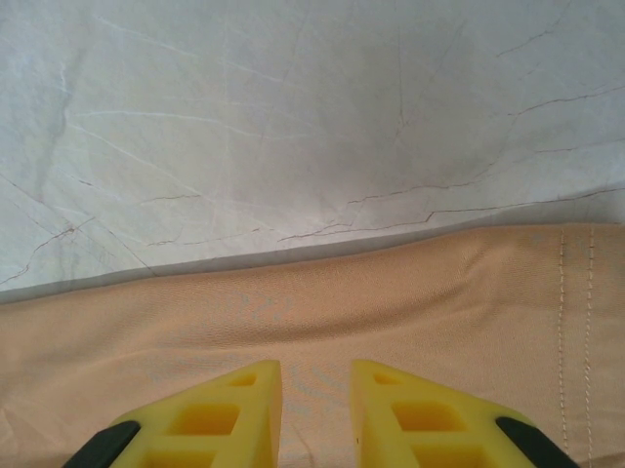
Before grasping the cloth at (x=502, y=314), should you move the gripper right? Yes
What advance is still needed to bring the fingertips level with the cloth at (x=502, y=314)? ~3 cm
